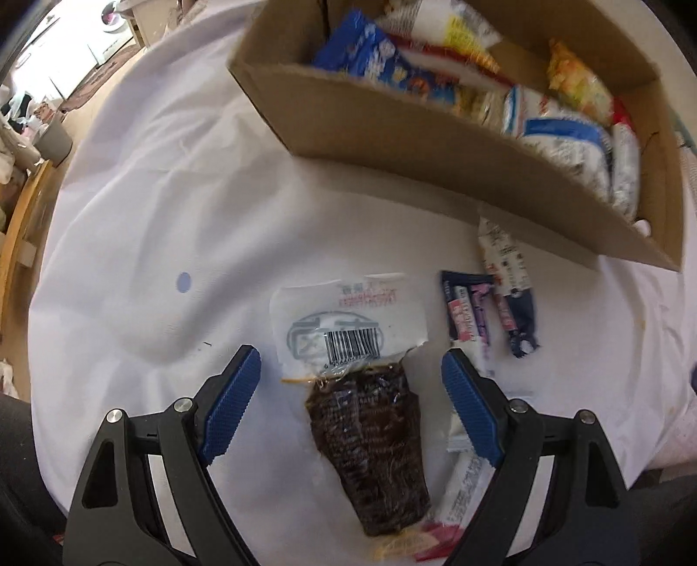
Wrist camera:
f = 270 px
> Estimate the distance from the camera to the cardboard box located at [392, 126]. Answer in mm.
83mm
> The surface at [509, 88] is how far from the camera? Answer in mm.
137mm
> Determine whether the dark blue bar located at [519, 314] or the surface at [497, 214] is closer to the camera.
The dark blue bar located at [519, 314]
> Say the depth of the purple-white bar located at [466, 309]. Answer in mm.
123mm
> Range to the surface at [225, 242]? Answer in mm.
121mm
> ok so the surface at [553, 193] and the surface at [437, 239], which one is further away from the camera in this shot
The surface at [437, 239]
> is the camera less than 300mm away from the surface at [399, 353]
Yes
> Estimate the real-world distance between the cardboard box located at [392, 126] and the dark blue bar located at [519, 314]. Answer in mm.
110mm
